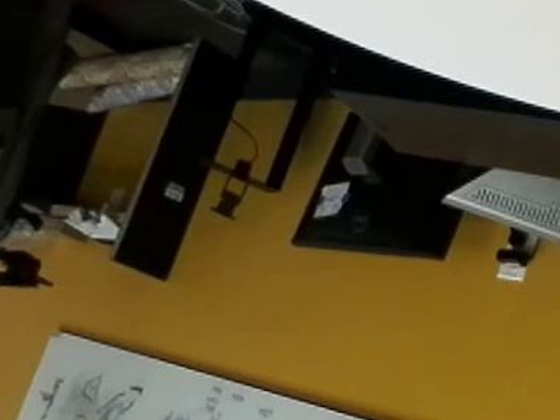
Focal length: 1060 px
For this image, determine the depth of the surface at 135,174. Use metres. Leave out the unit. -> 3.43
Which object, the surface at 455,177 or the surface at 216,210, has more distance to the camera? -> surface at 216,210
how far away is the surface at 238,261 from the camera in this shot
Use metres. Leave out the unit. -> 2.99
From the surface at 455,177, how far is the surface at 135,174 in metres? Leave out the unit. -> 1.44
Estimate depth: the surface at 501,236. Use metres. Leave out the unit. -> 2.34
